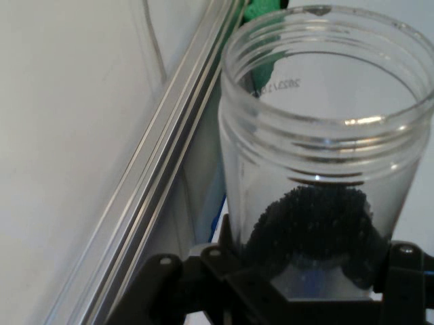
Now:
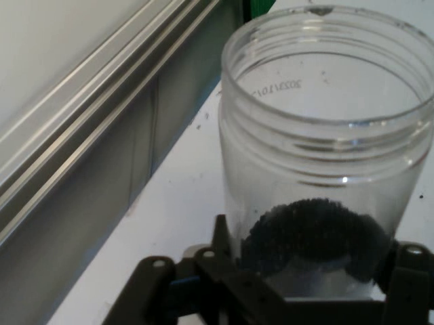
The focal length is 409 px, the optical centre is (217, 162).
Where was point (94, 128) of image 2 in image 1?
[142, 235]
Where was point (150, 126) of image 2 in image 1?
[185, 198]
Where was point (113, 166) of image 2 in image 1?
[163, 245]
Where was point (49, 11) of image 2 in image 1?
[84, 151]
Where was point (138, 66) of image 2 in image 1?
[163, 172]
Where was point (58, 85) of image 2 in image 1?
[106, 209]
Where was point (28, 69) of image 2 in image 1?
[80, 201]
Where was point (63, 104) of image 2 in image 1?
[114, 227]
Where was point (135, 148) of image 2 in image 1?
[177, 221]
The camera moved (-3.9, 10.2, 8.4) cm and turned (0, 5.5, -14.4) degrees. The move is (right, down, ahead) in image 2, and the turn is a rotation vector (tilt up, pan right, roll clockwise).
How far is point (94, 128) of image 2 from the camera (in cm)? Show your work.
Same point in image 1: (142, 235)
Lens distortion: small
Corrected for the turn = (142, 235) rotated by (0, -5.5, 14.4) degrees = (85, 210)
Shift in y = 210 − 128 = 82 px
Pixels from centre = 210 − 162 = 48 px
Depth = (focal length × move down − pixels from centre × move ahead) ÷ shift = (409 × 10.2 − 48 × 8.4) ÷ 82 = (4171.8 − 403.2) ÷ 82 = 3768.6 ÷ 82 = 46.0 cm
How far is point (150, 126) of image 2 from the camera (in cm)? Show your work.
Same point in image 1: (185, 198)
Lens distortion: small
Corrected for the turn = (185, 198) rotated by (0, -5.5, 14.4) degrees = (137, 184)
Shift in y = 184 − 126 = 58 px
Pixels from centre = 184 − 162 = 22 px
Depth = (focal length × move down − pixels from centre × move ahead) ÷ shift = (409 × 10.2 − 22 × 8.4) ÷ 58 = (4171.8 − 184.8) ÷ 58 = 3987 ÷ 58 = 68.7 cm
